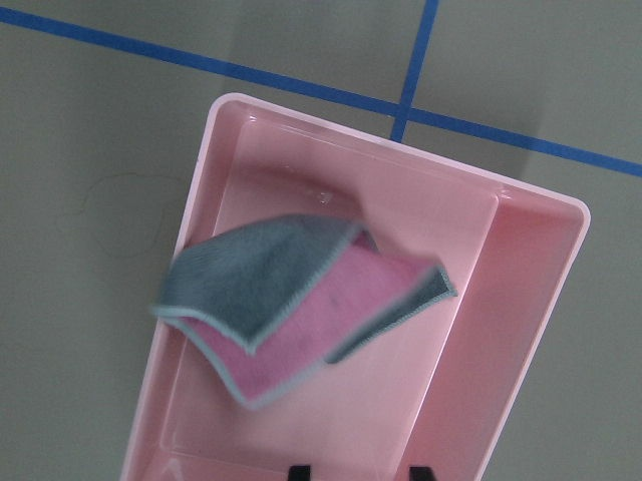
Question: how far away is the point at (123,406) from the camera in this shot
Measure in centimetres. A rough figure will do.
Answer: 41 cm.

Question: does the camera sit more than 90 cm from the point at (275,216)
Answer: Nope.

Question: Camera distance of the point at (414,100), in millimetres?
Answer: 370 mm.

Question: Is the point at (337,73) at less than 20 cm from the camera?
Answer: Nope.

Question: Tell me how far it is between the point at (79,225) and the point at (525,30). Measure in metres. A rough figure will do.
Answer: 0.39 m.

